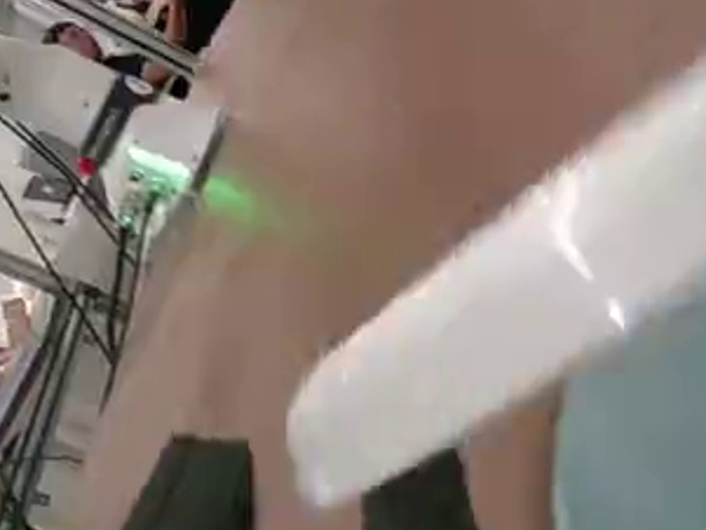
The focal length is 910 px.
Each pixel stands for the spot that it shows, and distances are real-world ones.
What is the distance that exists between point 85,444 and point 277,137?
1138mm

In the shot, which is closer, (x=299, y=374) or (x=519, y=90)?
(x=519, y=90)

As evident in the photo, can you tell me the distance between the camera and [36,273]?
210.6 cm

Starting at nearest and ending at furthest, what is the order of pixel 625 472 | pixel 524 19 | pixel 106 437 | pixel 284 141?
pixel 625 472, pixel 524 19, pixel 284 141, pixel 106 437

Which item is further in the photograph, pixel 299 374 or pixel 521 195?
pixel 299 374

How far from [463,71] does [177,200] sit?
2.404 feet

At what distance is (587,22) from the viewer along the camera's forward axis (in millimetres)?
407

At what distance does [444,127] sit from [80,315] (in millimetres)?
1699

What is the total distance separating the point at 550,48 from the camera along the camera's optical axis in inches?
16.96

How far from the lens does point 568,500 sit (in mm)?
267

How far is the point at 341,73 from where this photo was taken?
77.1 centimetres

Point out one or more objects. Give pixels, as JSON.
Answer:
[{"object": "white plate", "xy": [664, 207]}]

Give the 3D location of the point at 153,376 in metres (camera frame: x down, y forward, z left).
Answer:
(0.109, 0.912, 0.197)

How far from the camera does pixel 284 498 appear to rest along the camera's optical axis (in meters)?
0.483

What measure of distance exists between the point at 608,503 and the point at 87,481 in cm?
81.4

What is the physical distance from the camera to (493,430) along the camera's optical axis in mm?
339

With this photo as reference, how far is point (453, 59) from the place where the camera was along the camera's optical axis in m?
0.542

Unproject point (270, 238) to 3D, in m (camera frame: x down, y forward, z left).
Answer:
(-0.023, 0.743, 0.066)
